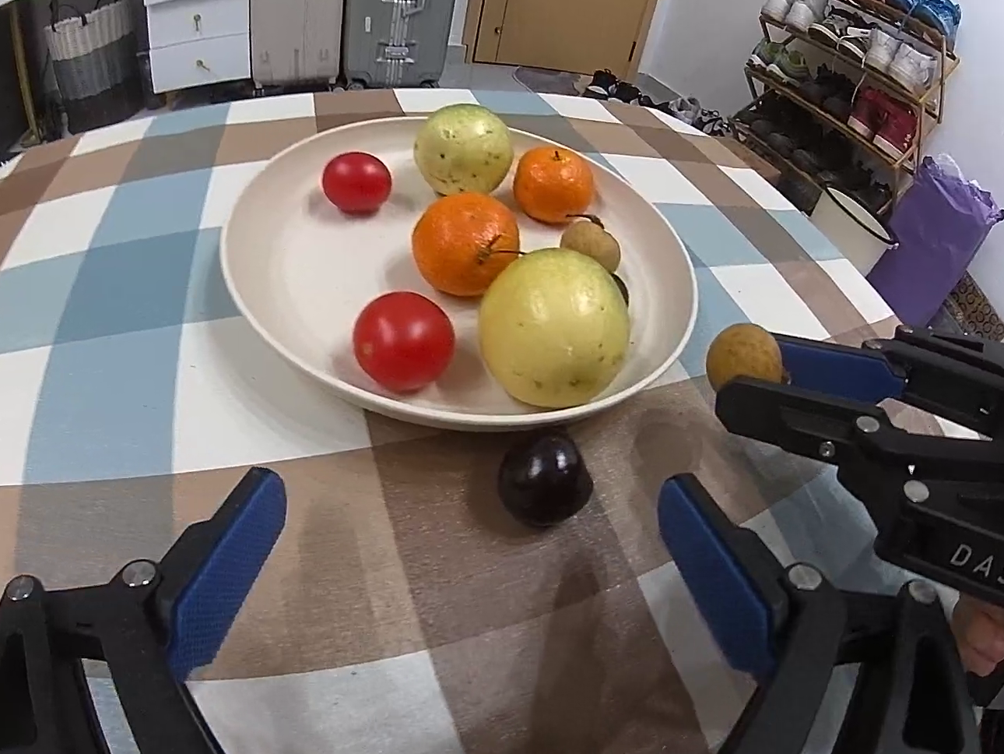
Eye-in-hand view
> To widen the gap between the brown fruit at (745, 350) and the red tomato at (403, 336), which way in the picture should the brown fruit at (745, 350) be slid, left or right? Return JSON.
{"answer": "right"}
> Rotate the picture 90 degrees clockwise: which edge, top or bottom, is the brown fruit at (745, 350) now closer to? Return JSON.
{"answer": "bottom"}
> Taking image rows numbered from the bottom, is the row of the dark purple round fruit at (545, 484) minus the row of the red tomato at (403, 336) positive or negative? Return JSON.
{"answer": "negative"}
